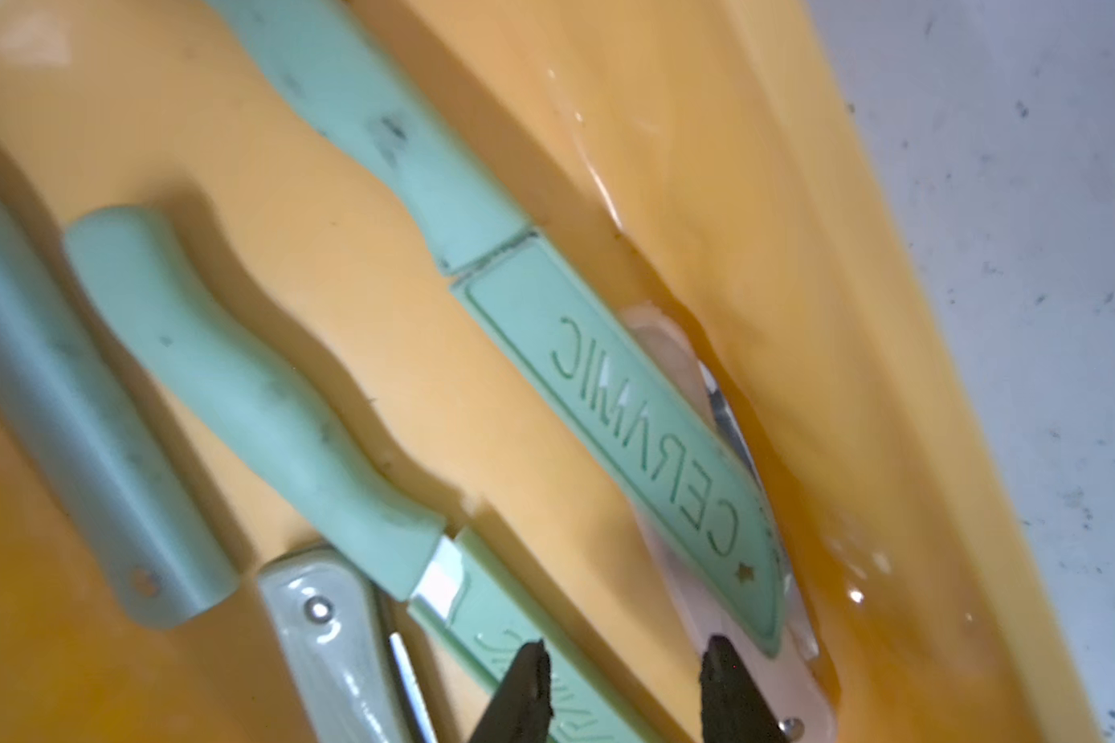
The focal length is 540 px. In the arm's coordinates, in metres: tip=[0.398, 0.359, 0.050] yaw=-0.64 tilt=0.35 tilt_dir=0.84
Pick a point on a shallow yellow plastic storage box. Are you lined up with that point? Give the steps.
Shallow yellow plastic storage box: at (128, 82)
Where the gripper would land: (616, 599)
Offset right in the image: about -0.093 m
Offset up in the image: about 0.099 m
Image right, in the arm's axes = (cos(yaw), sin(yaw)) = (cos(-0.64), sin(-0.64)) = (0.802, -0.597)
Image up, in the arm's axes = (-sin(yaw), cos(yaw)) = (0.597, 0.802)
Move = offset right * image right + offset up * image up = -0.093 * (0.802, -0.597) + 0.099 * (0.597, 0.802) = (-0.015, 0.135) m
New position = tip + move = (0.398, 0.359) + (-0.015, 0.135) = (0.383, 0.494) m
Distance to move = sqrt((-0.015)^2 + 0.135^2) = 0.136 m
Lined up (within 0.02 m)? 0.136 >= 0.02, so no
